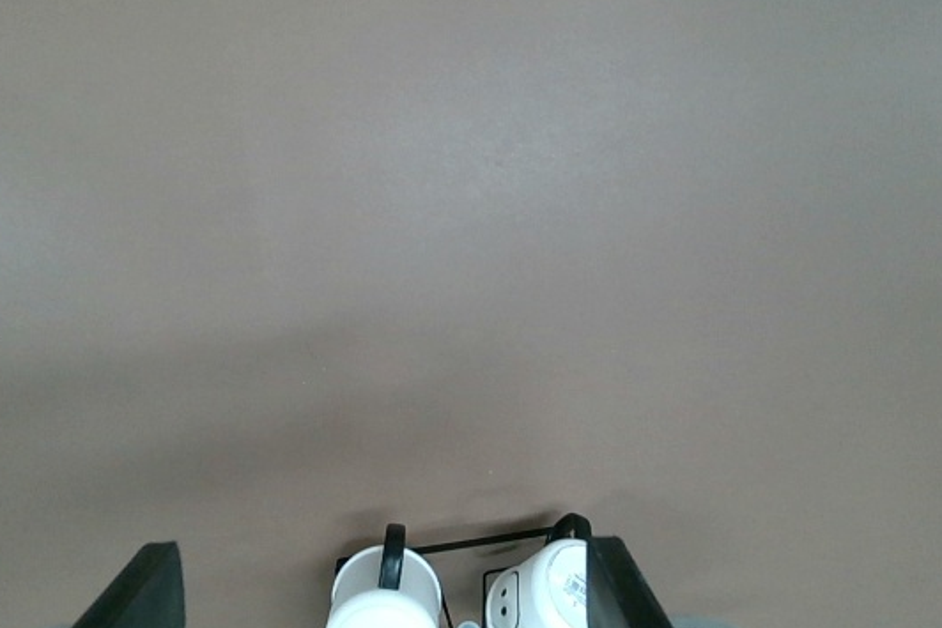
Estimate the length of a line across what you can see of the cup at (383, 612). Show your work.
True span: about 8.0 cm
Endpoints: (332, 611), (438, 615)
Span in the image = sqrt((438 - 332)^2 + (615 - 611)^2) = 106 px
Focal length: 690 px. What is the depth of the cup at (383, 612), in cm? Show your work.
Distance from the camera = focal length * true span / span in the image = 690 * 8.0 / 106 = 52.1 cm
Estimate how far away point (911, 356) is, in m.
0.641
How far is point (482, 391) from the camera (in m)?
0.633
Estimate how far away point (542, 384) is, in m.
0.634
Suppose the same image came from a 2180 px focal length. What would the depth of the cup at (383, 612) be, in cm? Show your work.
Distance from the camera = focal length * true span / span in the image = 2180 * 8.0 / 106 = 164.5 cm
